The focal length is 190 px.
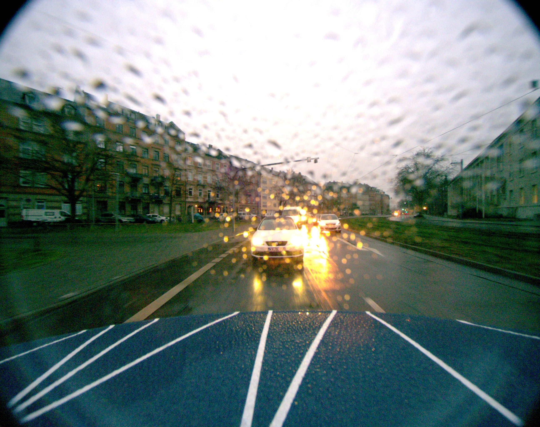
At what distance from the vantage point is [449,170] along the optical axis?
45.3 m

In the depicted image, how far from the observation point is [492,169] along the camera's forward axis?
1284 inches

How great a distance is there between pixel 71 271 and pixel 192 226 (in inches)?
685

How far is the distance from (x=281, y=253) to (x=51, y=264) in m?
7.51

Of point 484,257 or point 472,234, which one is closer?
point 484,257

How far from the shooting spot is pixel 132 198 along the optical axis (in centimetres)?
3361

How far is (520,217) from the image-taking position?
75.8 ft

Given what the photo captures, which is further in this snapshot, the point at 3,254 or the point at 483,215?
the point at 483,215

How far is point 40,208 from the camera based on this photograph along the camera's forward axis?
26.2 m

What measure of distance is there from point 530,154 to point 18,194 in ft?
201

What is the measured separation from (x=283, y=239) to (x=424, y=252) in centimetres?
508

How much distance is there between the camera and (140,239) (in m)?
11.7

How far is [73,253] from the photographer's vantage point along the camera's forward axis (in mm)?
7926

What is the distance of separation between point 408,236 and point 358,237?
2803 mm

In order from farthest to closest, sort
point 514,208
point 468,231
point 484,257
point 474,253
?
1. point 514,208
2. point 468,231
3. point 474,253
4. point 484,257

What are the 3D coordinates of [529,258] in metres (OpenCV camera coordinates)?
(8.00, 1.32, 5.86)

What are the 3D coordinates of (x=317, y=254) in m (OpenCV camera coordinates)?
(1.85, 1.54, 7.62)

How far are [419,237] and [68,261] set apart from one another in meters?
16.2

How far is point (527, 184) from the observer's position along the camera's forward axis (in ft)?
70.8

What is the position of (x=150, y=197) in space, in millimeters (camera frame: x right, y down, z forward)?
(-23402, -3415, 36729)

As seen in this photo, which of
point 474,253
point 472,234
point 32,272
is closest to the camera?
point 32,272

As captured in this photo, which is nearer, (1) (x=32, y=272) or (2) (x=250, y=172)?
(1) (x=32, y=272)

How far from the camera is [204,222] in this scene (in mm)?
28329
